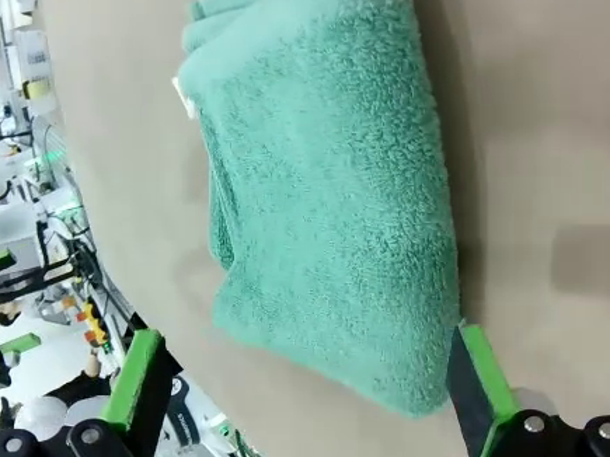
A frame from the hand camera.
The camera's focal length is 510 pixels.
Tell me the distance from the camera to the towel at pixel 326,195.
Approximately 198 mm.

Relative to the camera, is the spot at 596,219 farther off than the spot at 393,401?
No.

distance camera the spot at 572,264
Approximately 150 mm.

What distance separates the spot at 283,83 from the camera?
Approximately 187 mm.

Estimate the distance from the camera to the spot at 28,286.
Approximately 2043 mm.

